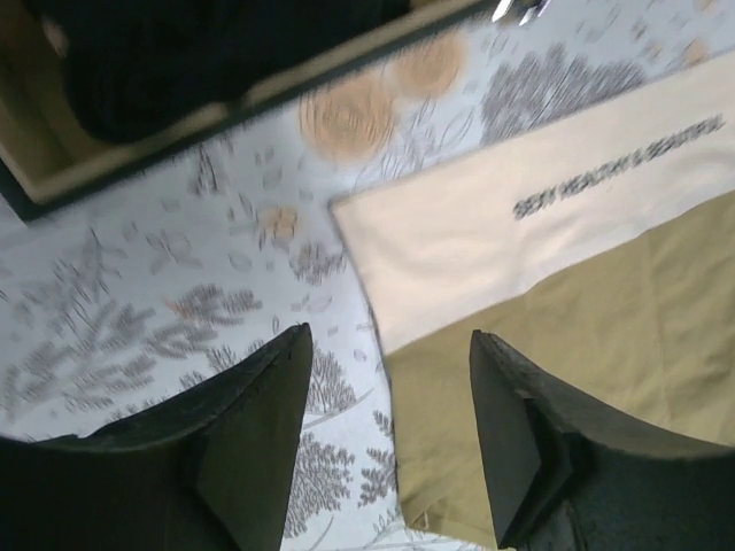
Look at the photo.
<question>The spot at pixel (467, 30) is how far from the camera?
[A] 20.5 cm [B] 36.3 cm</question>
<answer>[A]</answer>
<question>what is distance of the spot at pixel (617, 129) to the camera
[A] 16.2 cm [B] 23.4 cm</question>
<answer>[B]</answer>
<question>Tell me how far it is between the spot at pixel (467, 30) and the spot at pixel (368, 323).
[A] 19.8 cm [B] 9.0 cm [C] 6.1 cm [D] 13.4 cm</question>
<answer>[D]</answer>
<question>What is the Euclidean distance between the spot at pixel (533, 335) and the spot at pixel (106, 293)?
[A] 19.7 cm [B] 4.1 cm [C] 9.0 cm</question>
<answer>[A]</answer>
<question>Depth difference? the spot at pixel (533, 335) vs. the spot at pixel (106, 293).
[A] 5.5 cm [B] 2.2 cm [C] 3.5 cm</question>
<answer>[A]</answer>
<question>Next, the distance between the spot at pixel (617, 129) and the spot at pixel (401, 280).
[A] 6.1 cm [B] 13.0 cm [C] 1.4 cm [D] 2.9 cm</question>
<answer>[B]</answer>
